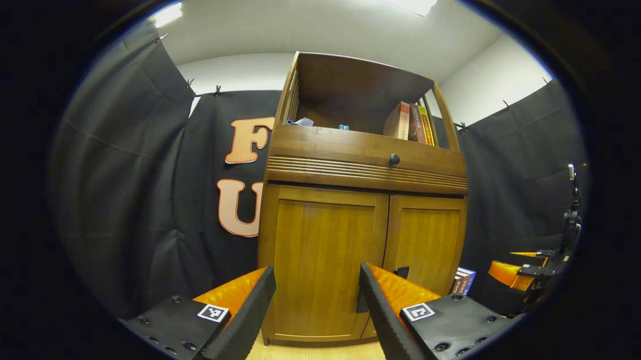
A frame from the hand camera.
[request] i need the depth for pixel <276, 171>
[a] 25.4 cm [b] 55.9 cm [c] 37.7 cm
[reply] c
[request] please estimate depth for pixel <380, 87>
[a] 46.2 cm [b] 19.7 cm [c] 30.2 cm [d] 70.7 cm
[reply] d
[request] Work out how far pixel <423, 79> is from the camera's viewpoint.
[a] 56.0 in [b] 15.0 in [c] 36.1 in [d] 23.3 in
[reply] d
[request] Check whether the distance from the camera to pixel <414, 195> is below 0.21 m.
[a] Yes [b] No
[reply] b
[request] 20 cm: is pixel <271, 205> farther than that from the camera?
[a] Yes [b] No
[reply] a
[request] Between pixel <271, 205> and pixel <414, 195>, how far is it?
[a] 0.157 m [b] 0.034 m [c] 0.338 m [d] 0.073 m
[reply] c
